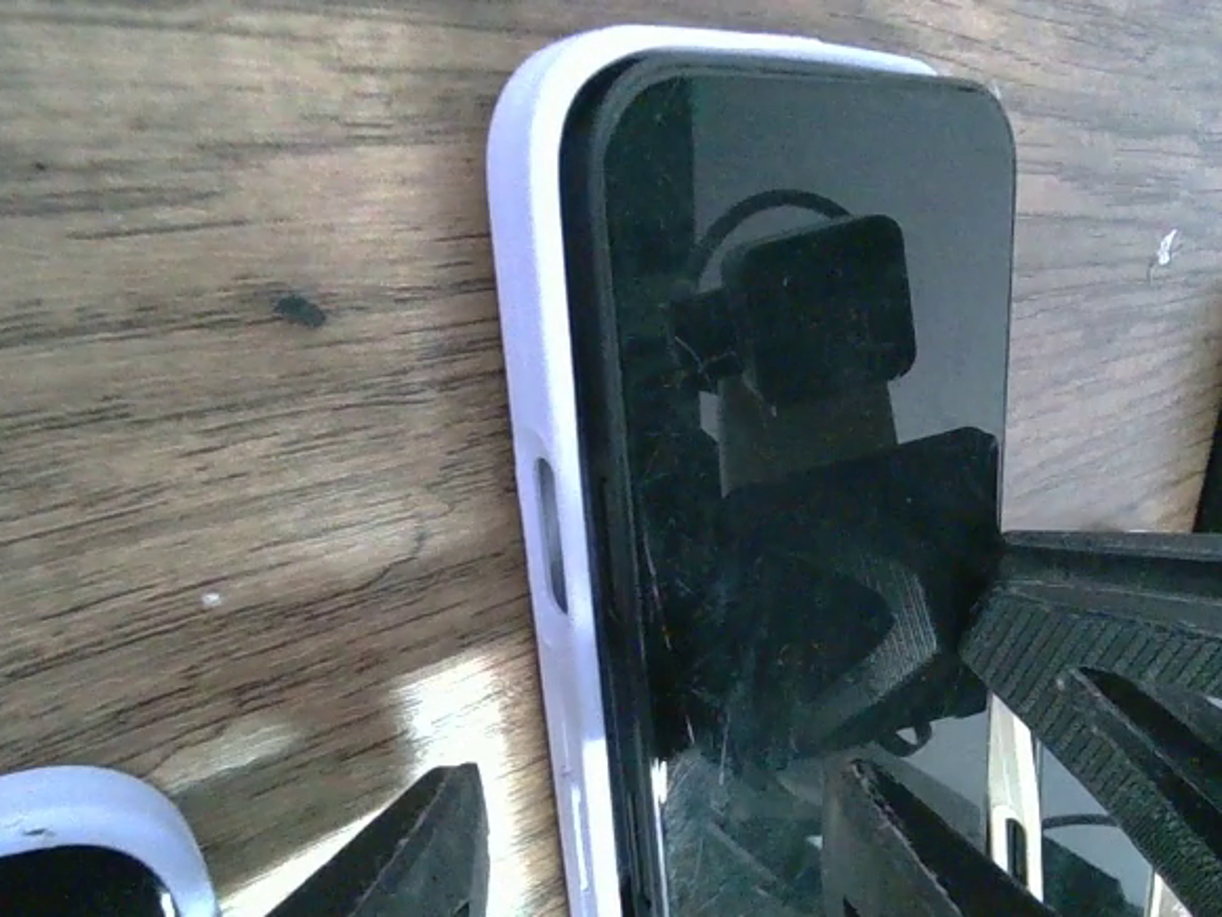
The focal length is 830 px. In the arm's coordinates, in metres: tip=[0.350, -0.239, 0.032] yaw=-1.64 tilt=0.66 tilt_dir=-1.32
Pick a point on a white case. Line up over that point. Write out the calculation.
White case: pixel (537, 99)
Where the gripper would land: (620, 785)
Error right in the image ≈ -0.007 m
Error up in the image ≈ 0.076 m
Image right, in the arm's axes = (cos(yaw), sin(yaw)) = (cos(-1.64), sin(-1.64)) = (-0.069, -0.998)
Image up, in the arm's axes = (-sin(yaw), cos(yaw)) = (0.998, -0.069)
Move = error right × image right + error up × image up = -0.007 × (-0.069, -0.998) + 0.076 × (0.998, -0.069) = (0.076, 0.002) m
Target = tip + move = (0.350, -0.239) + (0.076, 0.002) = (0.426, -0.237) m
Distance to move = √(0.076² + 0.002²) = 0.076 m
Lined up before the move (within 0.02 m)? 0.076 ≥ 0.02, so no
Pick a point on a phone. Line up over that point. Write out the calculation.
Phone: pixel (751, 230)
Where the gripper would land: (620, 785)
Error right in the image ≈ 0.019 m
Error up in the image ≈ 0.064 m
Image right, in the arm's axes = (cos(yaw), sin(yaw)) = (cos(-1.64), sin(-1.64)) = (-0.069, -0.998)
Image up, in the arm's axes = (-sin(yaw), cos(yaw)) = (0.998, -0.069)
Move = error right × image right + error up × image up = 0.019 × (-0.069, -0.998) + 0.064 × (0.998, -0.069) = (0.063, -0.023) m
Target = tip + move = (0.350, -0.239) + (0.063, -0.023) = (0.413, -0.262) m
Distance to move = √(0.063² + (-0.023)²) = 0.067 m
Lined up before the move (within 0.02 m)? 0.067 ≥ 0.02, so no
